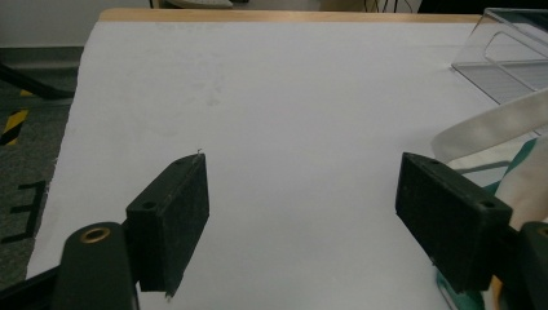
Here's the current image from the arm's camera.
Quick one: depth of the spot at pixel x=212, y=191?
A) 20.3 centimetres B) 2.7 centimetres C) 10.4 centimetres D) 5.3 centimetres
A)
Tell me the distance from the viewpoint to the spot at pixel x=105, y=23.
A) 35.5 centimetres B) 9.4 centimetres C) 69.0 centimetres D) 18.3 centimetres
A)
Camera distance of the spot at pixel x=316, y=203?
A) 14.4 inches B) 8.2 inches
B)
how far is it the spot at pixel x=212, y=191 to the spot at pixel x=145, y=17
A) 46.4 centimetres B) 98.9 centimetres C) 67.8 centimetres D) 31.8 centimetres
D)
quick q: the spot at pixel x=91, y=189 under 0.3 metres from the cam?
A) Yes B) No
A)
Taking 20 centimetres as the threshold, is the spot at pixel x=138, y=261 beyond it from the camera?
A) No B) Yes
A)
